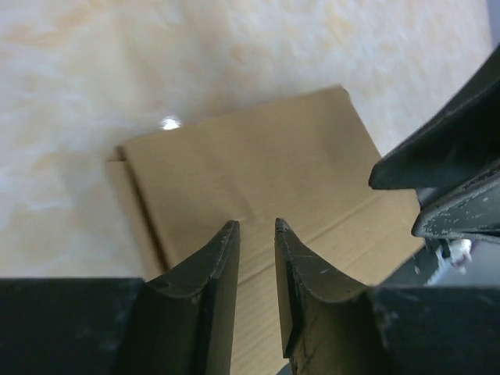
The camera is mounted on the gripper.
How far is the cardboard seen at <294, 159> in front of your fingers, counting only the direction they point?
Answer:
~6 cm
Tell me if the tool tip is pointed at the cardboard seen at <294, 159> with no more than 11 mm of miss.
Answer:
no
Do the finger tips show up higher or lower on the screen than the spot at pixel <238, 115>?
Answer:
lower
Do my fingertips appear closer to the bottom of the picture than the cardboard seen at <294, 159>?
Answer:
yes
